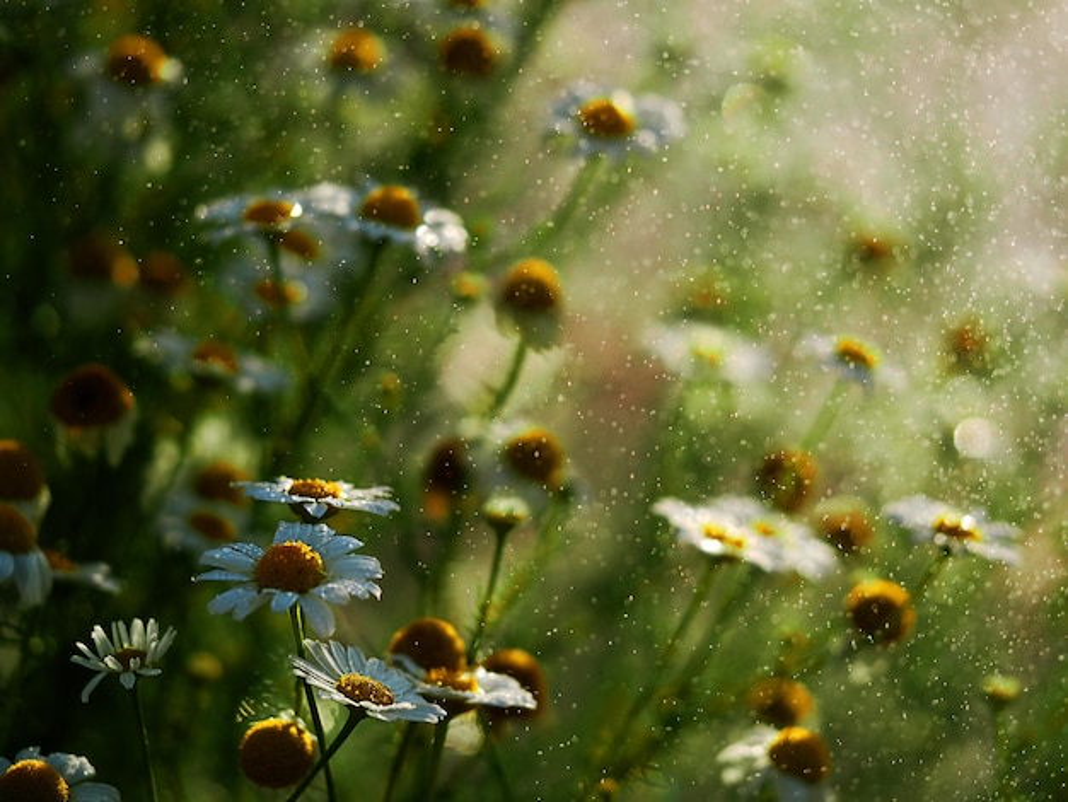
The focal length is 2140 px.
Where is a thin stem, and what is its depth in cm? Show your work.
Location: (659, 666)
Endpoints: (584, 797), (719, 560)
Apparent size = sqrt((719 - 584)^2 + (797 - 560)^2) = 273 px
Actual size: about 3.4 cm
Distance from the camera = focal length * actual size / apparent size = 2140 * 3.4 / 273 = 26.7 cm
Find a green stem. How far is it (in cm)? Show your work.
Location: (330, 359)
Endpoints: (273, 473), (384, 243)
Apparent size = sqrt((384 - 273)^2 + (473 - 243)^2) = 255 px
Actual size: about 3.5 cm
Distance from the camera = focal length * actual size / apparent size = 2140 * 3.5 / 255 = 29.4 cm
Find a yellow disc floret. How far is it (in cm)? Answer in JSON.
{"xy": [277, 753], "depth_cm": 21.4}
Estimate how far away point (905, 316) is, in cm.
33.4
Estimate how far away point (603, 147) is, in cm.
32.3
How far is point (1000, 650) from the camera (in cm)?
29.2
